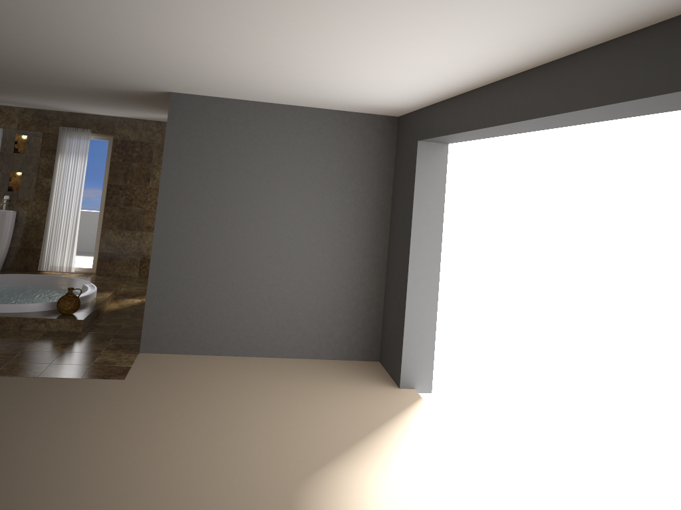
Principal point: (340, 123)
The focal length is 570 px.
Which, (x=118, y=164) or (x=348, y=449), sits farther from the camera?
(x=118, y=164)

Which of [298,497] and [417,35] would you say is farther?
[298,497]

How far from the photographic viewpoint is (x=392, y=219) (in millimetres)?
5855

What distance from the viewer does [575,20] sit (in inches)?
93.7

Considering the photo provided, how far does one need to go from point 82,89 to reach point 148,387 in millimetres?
3156

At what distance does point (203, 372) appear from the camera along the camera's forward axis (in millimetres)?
5047

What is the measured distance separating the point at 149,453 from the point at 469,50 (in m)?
3.08

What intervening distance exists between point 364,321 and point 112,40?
376 centimetres

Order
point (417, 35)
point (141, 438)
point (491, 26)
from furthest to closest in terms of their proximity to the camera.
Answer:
point (141, 438) → point (417, 35) → point (491, 26)

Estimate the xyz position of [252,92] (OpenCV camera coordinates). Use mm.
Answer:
(-803, -277, 5237)

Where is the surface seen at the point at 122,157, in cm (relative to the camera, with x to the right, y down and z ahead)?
(-349, 54, 917)

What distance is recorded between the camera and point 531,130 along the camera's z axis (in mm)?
3761

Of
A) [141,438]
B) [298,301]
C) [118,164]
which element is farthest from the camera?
[118,164]

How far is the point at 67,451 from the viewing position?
3.46 meters

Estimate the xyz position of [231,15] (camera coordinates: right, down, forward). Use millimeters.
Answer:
(-524, -516, 2756)

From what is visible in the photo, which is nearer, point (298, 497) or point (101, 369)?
point (298, 497)

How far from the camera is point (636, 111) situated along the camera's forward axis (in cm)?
267

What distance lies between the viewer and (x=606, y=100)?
8.51 ft

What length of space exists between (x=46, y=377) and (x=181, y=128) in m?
2.38

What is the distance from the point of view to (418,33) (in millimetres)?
2781

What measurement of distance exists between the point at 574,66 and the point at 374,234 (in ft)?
11.3

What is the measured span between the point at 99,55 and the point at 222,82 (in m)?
1.02

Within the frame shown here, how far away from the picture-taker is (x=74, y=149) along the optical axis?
9048 mm
